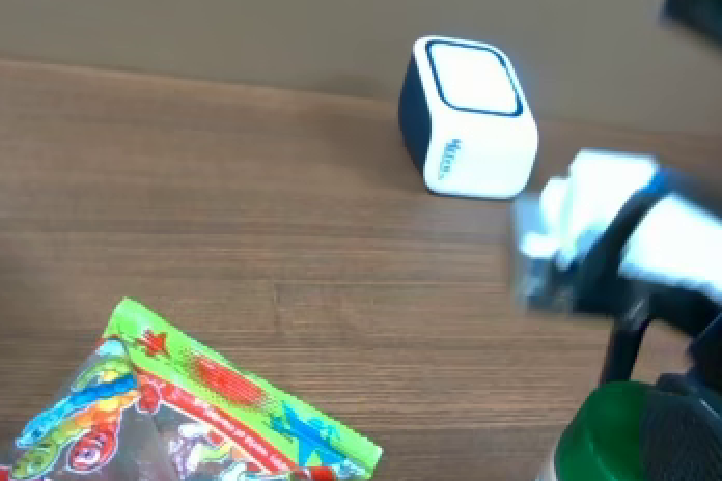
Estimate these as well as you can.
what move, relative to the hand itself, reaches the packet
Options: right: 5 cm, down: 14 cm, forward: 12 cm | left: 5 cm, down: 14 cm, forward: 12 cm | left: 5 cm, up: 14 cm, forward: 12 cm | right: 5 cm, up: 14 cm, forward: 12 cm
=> left: 5 cm, down: 14 cm, forward: 12 cm
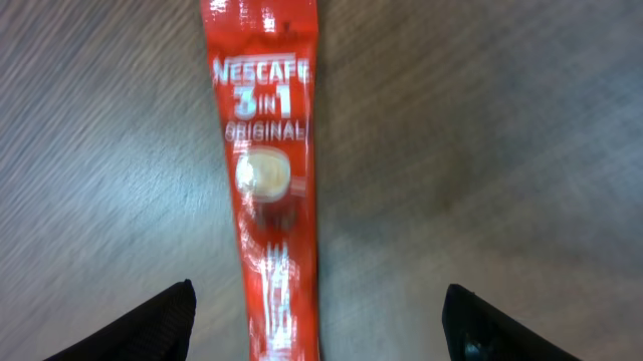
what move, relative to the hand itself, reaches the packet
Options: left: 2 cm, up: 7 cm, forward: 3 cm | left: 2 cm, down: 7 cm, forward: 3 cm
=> left: 2 cm, up: 7 cm, forward: 3 cm
